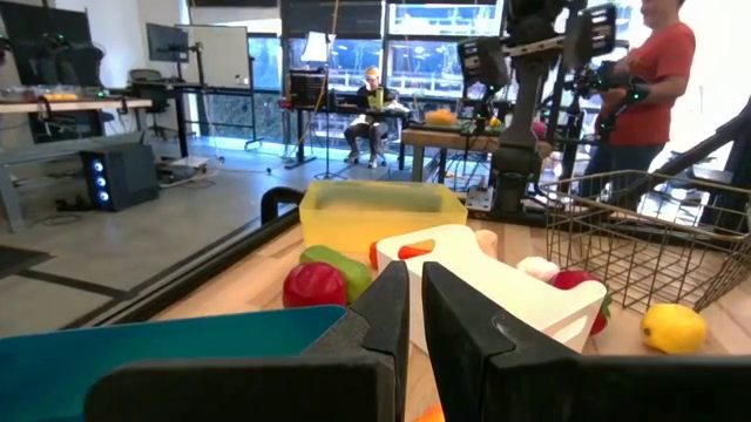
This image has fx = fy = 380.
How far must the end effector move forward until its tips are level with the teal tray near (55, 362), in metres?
Roughly 0.12 metres.
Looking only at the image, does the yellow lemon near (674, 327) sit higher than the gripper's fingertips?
No.
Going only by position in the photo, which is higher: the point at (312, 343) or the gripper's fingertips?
In the photo, the gripper's fingertips appear higher than the point at (312, 343).
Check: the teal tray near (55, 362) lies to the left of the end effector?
Yes
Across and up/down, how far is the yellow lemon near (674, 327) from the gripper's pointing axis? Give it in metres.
Go 0.26 metres to the right and 0.16 metres down.
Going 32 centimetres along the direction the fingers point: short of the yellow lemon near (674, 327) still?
No
